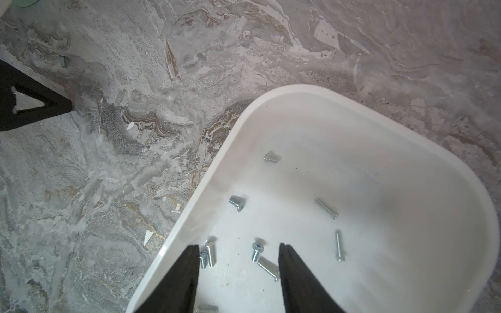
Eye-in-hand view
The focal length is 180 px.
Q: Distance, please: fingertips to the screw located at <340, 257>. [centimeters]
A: 12.5 cm
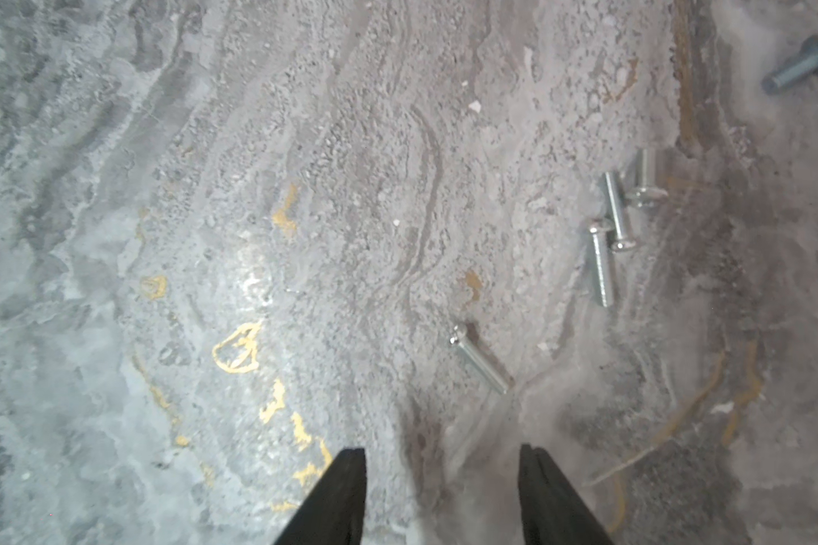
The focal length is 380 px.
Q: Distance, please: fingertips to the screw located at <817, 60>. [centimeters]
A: 15.1 cm
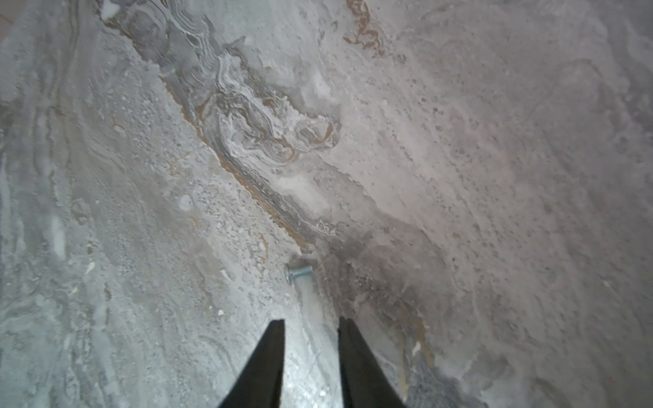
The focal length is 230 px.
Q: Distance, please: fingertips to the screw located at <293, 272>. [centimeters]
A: 4.2 cm
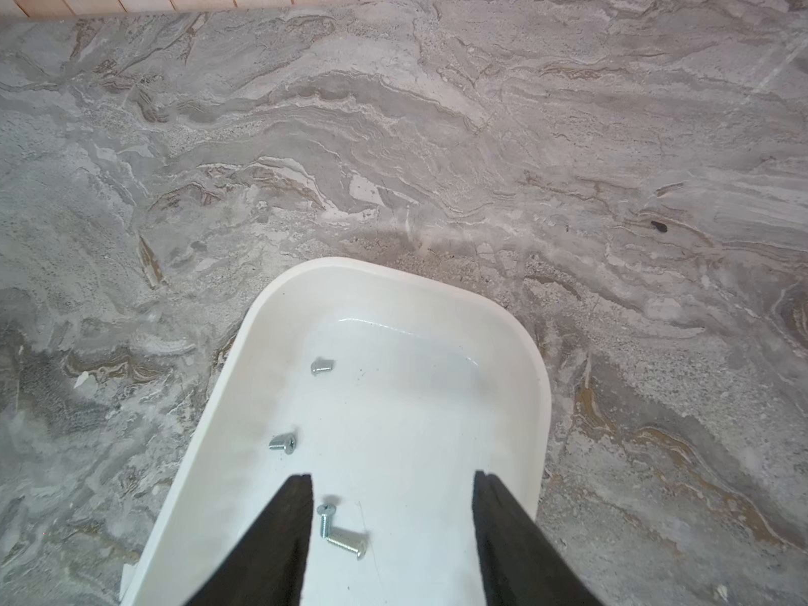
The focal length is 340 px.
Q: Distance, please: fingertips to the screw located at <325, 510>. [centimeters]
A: 14.5 cm
